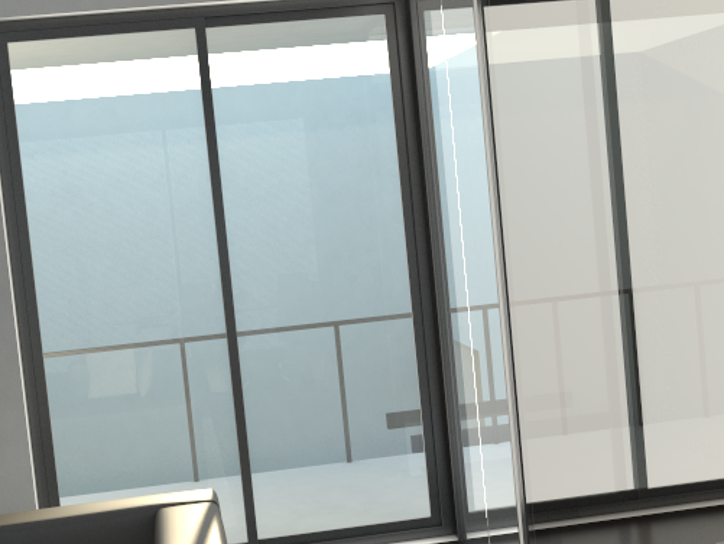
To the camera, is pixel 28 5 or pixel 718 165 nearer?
pixel 718 165

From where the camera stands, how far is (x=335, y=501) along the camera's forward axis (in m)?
6.35

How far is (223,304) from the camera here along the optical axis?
619cm

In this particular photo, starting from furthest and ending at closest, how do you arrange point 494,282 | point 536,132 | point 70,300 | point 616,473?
point 70,300, point 494,282, point 536,132, point 616,473

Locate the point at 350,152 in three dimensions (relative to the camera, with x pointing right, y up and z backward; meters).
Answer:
(-0.06, 0.58, -6.27)

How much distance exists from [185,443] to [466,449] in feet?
4.45

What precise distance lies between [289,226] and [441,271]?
77 centimetres

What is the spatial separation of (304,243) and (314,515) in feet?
4.42

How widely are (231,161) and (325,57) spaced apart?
2.24ft

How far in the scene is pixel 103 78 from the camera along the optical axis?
605 centimetres

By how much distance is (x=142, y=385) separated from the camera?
20.2 feet

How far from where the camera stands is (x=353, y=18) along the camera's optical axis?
20.5ft

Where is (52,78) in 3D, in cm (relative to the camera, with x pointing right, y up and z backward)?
(-145, 91, -601)

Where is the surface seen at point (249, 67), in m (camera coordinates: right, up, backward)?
(-0.54, 0.98, -6.18)

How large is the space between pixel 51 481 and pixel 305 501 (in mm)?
1236

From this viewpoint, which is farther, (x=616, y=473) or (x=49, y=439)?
(x=49, y=439)

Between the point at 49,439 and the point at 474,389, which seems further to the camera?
the point at 49,439

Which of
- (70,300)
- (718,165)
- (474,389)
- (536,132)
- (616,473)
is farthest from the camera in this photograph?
(70,300)

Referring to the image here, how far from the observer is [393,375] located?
20.9 ft

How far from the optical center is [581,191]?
13.0ft

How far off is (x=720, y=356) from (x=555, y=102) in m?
1.31

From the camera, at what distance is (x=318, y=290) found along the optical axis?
6285 mm

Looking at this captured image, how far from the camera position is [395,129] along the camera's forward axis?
6.30m
